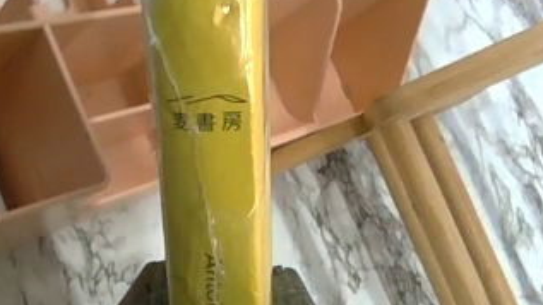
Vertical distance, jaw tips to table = 0.191 m
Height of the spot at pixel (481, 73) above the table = 0.141 m
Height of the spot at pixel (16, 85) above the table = 0.060 m
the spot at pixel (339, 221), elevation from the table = 0.000 m
